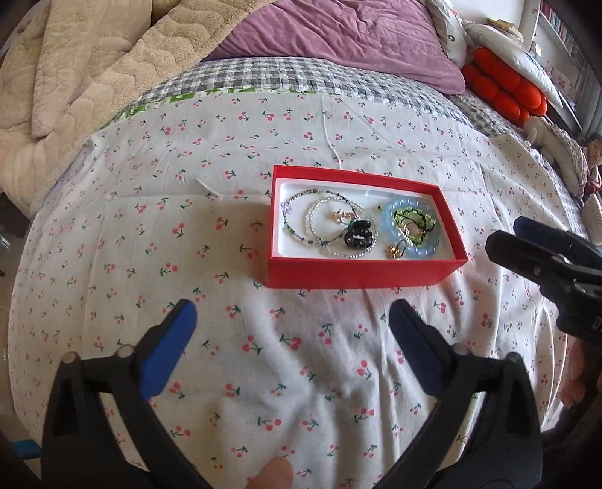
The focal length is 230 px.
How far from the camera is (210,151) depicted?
25.7 cm

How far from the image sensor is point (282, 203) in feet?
0.638

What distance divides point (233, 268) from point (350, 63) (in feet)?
1.837

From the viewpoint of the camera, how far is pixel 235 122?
29.5 cm

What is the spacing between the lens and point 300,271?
0.547 feet

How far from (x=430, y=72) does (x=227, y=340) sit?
769mm

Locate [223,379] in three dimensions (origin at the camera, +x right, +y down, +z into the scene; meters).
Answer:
(-0.052, 0.109, 0.148)

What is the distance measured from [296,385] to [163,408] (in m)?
0.113

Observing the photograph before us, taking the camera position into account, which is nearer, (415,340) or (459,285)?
(415,340)

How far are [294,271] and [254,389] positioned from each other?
0.322ft

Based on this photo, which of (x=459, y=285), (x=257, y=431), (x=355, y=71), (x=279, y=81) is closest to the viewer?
(x=257, y=431)

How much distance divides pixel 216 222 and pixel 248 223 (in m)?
0.031

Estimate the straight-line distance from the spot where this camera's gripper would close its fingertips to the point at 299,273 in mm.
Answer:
40

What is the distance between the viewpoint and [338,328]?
0.180 m

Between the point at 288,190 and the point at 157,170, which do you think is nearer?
the point at 288,190

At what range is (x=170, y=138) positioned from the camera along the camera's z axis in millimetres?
285

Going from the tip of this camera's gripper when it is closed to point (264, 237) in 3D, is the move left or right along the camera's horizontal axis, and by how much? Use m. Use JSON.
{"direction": "left", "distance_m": 0.025}

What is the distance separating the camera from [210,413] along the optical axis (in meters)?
0.132

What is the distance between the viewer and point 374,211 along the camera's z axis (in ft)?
0.674

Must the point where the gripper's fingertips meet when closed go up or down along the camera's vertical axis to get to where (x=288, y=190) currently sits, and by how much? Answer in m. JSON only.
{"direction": "up", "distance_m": 0.077}

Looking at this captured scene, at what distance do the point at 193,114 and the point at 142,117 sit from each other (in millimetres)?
99

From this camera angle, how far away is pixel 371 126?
0.321 metres

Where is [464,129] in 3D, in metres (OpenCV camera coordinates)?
(0.359, -0.221, 0.341)

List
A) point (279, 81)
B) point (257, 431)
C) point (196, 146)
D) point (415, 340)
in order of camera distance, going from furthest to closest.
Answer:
1. point (279, 81)
2. point (196, 146)
3. point (257, 431)
4. point (415, 340)

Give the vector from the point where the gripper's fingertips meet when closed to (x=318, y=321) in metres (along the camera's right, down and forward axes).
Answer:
(0.023, 0.035, 0.051)

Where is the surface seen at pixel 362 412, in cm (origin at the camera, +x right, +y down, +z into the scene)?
(5.8, 14.3, 14.3)
